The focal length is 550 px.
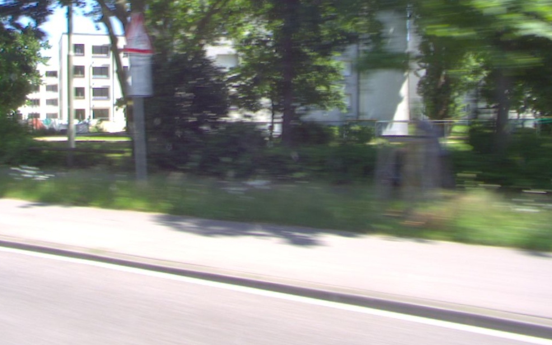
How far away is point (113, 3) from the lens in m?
15.6

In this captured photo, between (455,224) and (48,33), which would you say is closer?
(455,224)

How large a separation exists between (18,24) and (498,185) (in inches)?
431

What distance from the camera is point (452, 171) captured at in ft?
37.9

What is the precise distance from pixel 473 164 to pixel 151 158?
7769 millimetres

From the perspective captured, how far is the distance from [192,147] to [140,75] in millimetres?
4649

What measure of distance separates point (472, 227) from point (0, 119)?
54.3 feet

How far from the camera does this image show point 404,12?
786 centimetres

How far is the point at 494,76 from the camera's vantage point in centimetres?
1205

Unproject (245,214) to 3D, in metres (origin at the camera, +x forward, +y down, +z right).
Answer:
(8.20, 0.59, -0.46)

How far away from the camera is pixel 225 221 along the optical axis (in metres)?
8.24

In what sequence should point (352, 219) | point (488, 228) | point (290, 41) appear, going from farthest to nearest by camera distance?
point (290, 41)
point (352, 219)
point (488, 228)

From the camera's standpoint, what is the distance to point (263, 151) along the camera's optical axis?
1331cm

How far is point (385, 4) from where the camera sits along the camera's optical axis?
7.88 meters

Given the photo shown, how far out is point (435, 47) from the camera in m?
7.34

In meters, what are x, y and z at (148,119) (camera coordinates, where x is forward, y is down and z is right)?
(14.27, -1.36, -3.40)

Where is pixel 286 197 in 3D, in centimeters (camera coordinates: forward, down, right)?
(837, 35, 14)

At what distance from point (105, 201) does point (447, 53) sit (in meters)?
5.94

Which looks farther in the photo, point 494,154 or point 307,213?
point 494,154

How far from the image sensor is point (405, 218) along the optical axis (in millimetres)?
8478

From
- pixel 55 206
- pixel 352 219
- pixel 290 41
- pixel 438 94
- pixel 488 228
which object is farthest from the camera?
pixel 438 94

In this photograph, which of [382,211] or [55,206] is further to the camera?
[55,206]

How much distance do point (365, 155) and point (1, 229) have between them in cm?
766
